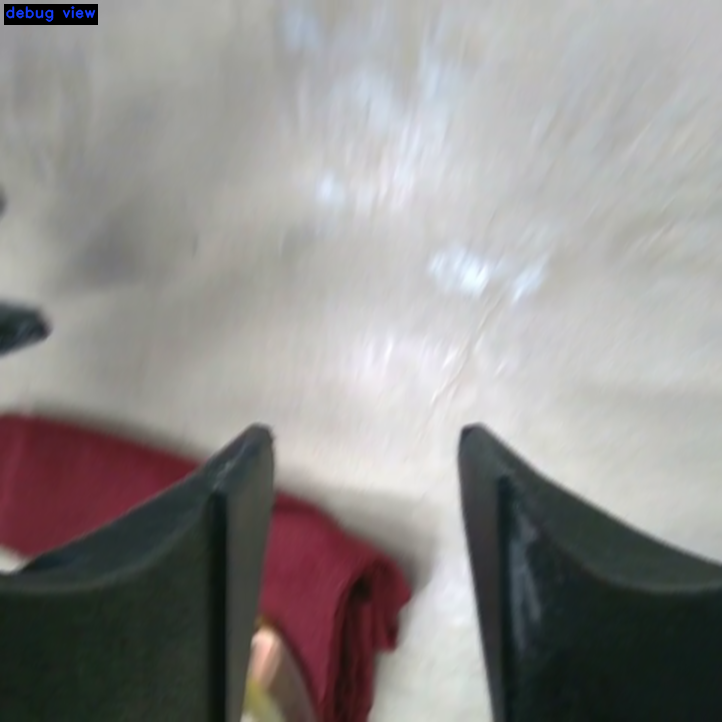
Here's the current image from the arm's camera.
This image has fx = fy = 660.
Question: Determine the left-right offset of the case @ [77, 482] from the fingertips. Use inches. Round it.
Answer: Roughly 6 in left.

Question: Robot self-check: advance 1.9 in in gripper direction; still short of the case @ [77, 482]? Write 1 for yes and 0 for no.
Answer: 1

